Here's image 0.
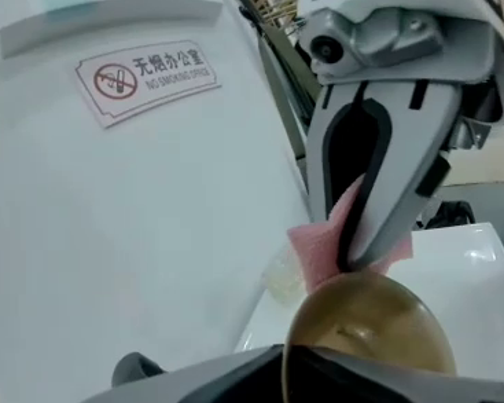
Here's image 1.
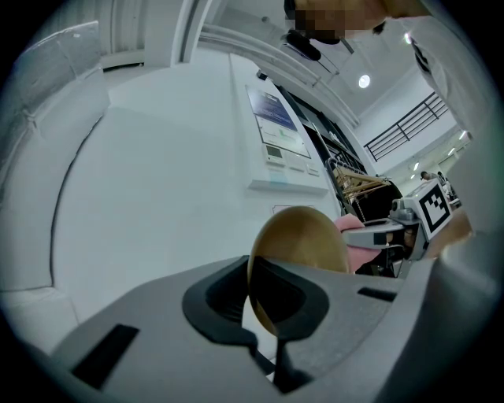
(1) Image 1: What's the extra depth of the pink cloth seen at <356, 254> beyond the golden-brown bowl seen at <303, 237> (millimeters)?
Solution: Just about 26 millimetres.
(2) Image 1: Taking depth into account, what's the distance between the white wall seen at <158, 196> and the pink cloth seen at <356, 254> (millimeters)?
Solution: Straight line: 444 millimetres.
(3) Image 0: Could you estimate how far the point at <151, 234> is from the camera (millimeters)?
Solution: Somewhere near 277 millimetres.
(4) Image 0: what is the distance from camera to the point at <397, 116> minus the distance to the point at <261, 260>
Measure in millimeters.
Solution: That's about -325 millimetres.
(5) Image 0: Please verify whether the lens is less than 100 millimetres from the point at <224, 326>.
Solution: no
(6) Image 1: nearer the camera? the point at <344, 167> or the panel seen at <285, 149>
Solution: That's the panel seen at <285, 149>.
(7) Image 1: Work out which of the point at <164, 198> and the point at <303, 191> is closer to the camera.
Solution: It looks like the point at <164, 198> is nearer.
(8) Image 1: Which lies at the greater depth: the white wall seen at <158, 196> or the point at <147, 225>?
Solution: The white wall seen at <158, 196>, it's more distant.
